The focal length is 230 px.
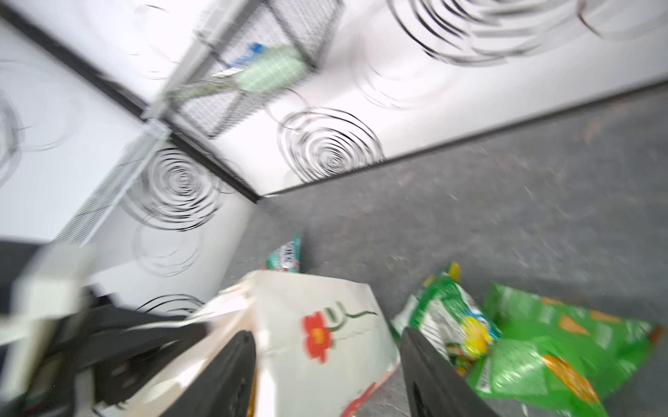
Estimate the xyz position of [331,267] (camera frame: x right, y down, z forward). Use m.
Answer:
(0.009, 0.121, 0.508)

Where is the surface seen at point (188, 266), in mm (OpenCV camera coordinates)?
(-456, 180, 767)

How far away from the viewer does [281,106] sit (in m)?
0.591

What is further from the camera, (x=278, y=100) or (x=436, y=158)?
(x=278, y=100)

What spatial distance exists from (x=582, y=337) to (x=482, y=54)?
0.379 metres

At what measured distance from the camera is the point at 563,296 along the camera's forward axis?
27.0 centimetres

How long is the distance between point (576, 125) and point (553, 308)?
0.285 metres

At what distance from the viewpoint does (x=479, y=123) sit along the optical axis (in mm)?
459

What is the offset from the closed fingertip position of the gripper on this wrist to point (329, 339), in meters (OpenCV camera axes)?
(0.002, 0.071, 0.135)

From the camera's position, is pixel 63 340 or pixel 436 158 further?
pixel 436 158

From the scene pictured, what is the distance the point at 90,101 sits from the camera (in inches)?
25.03

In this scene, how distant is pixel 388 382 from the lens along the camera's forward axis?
1.095ft

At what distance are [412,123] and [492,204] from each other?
0.231m

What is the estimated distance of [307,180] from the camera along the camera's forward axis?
0.796m

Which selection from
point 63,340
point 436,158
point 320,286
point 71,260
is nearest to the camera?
point 71,260

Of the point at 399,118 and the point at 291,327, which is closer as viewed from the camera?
the point at 291,327

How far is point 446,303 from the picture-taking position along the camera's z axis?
273 mm

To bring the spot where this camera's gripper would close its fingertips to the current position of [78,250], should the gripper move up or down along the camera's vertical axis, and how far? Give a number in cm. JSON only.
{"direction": "up", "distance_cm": 2.5}

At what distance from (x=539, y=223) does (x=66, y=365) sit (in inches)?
19.64

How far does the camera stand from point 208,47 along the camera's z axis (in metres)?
0.452

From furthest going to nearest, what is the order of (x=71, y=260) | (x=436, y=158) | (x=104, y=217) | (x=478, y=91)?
(x=104, y=217)
(x=436, y=158)
(x=478, y=91)
(x=71, y=260)

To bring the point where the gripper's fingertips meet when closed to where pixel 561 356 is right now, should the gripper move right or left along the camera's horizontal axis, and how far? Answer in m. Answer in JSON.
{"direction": "right", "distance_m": 0.206}

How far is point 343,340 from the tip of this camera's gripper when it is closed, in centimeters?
17.1

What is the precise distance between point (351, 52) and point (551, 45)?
303mm

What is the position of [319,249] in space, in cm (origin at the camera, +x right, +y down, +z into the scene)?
(-1.9, 9.3, 56.0)

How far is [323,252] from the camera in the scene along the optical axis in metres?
0.548

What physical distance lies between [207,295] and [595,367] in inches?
34.91
